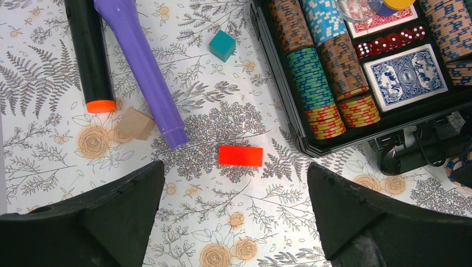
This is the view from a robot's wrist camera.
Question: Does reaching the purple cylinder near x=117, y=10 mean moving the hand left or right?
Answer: left

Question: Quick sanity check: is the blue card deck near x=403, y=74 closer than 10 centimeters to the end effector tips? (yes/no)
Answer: no

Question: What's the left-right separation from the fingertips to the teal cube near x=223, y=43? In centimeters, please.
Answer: 1.5 to the left

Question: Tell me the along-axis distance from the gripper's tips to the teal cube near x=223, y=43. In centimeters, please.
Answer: 20.2

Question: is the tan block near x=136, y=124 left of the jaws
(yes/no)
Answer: yes

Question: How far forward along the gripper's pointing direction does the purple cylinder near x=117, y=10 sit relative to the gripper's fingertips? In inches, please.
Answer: 8.6

